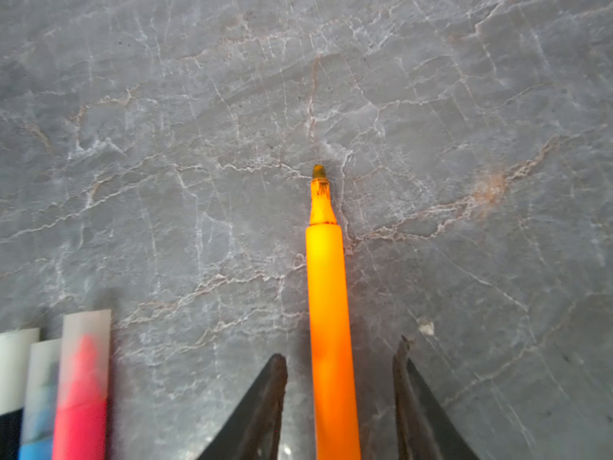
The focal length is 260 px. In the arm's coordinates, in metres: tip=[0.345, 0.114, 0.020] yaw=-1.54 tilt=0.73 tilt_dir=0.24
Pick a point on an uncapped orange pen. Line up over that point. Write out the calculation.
Uncapped orange pen: pixel (327, 286)
Spot straight below the gripper: (333, 369)
Offset right in the picture ≈ -0.001 m
Offset up in the picture ≈ 0.027 m
Picture right, in the arm's axes = (cos(yaw), sin(yaw)) = (cos(-1.54), sin(-1.54)) = (0.031, -1.000)
Picture up, in the arm's axes = (-sin(yaw), cos(yaw)) = (1.000, 0.031)
Move = offset right * picture right + offset up * picture up = -0.001 * (0.031, -1.000) + 0.027 * (1.000, 0.031) = (0.027, 0.002) m
New position = tip + move = (0.345, 0.114) + (0.027, 0.002) = (0.372, 0.116) m
Distance to move = sqrt(0.027^2 + 0.002^2) = 0.027 m
Lined up before moving (within 0.02 m)? 0.027 >= 0.02, so no
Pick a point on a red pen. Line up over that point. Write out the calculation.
Red pen: pixel (84, 382)
Spot straight below the gripper: (333, 369)
Offset right in the picture ≈ -0.105 m
Offset up in the picture ≈ -0.008 m
Picture right, in the arm's axes = (cos(yaw), sin(yaw)) = (cos(-1.54), sin(-1.54)) = (0.031, -1.000)
Picture up, in the arm's axes = (-sin(yaw), cos(yaw)) = (1.000, 0.031)
Move = offset right * picture right + offset up * picture up = -0.105 * (0.031, -1.000) + (-0.008) * (1.000, 0.031) = (-0.011, 0.105) m
New position = tip + move = (0.345, 0.114) + (-0.011, 0.105) = (0.334, 0.219) m
Distance to move = sqrt((-0.011)^2 + 0.105^2) = 0.106 m
Lined up before moving (within 0.02 m)? 0.106 >= 0.02, so no
